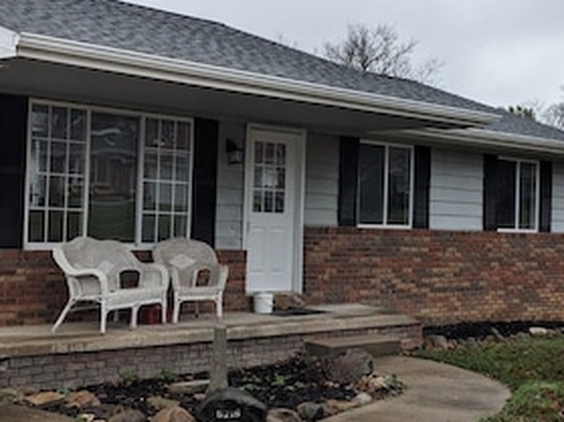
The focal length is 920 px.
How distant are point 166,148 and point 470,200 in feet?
18.2

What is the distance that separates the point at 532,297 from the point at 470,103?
12.4 ft

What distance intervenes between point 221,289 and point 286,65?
2624 millimetres

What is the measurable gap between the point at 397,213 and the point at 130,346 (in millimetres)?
5581

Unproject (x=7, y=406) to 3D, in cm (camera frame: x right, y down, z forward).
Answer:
(-209, 150, 724)

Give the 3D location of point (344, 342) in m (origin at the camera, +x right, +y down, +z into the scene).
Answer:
(0.69, 1.44, 10.15)

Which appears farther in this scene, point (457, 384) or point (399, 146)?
point (399, 146)

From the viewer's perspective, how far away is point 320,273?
38.8ft

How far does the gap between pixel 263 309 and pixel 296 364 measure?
48.7 inches

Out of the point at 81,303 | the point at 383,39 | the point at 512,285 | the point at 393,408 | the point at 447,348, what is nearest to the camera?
the point at 393,408

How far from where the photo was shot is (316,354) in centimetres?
959

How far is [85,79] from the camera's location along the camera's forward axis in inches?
323

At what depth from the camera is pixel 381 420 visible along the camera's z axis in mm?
7103

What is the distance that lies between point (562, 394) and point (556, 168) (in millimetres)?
7857

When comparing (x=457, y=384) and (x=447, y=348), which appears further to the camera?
(x=447, y=348)

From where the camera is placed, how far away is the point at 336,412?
24.3 ft

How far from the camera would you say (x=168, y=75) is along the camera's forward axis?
803cm

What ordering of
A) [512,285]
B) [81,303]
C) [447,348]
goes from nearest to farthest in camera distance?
[81,303] → [447,348] → [512,285]

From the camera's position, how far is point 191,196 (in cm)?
1027

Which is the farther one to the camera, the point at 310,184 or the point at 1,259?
the point at 310,184

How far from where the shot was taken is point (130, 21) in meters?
10.2

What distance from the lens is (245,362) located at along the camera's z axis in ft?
30.5

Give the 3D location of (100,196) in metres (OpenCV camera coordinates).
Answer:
(-1.83, -0.15, 9.47)
